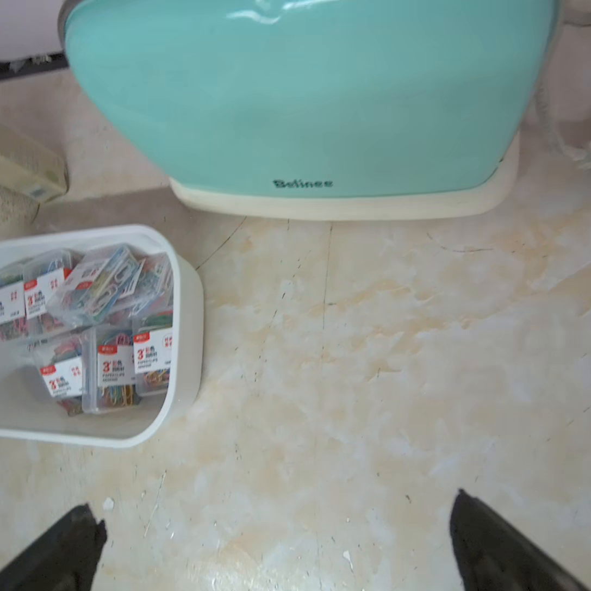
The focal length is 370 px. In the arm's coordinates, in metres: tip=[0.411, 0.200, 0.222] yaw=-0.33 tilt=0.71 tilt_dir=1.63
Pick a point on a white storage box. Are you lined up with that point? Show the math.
White storage box: at (2, 404)
Where the gripper would land if lowered straight down: (358, 435)
Error right in the picture ≈ -0.344 m
Error up in the picture ≈ 0.014 m
Picture right, in the arm's axes = (cos(yaw), sin(yaw)) = (cos(-0.33), sin(-0.33)) = (0.946, -0.324)
Picture up, in the arm's axes = (-sin(yaw), cos(yaw)) = (0.324, 0.946)
Move = error right · picture right + error up · picture up = -0.344 · (0.946, -0.324) + 0.014 · (0.324, 0.946) = (-0.321, 0.125) m
Goal = tip + move = (0.411, 0.200) + (-0.321, 0.125) = (0.090, 0.325) m
Length of the move = √((-0.321)² + 0.125²) = 0.344 m
Lined up (within 0.02 m)? 0.344 ≥ 0.02, so no
